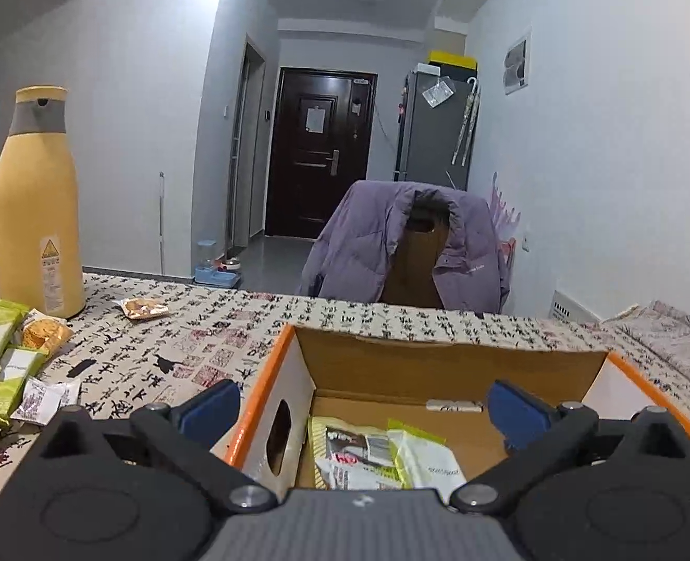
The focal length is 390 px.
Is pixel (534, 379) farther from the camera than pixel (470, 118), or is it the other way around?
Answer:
Pixel (470, 118)
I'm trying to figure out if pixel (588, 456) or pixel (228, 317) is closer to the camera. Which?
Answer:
Pixel (588, 456)
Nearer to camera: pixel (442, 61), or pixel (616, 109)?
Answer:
Pixel (616, 109)
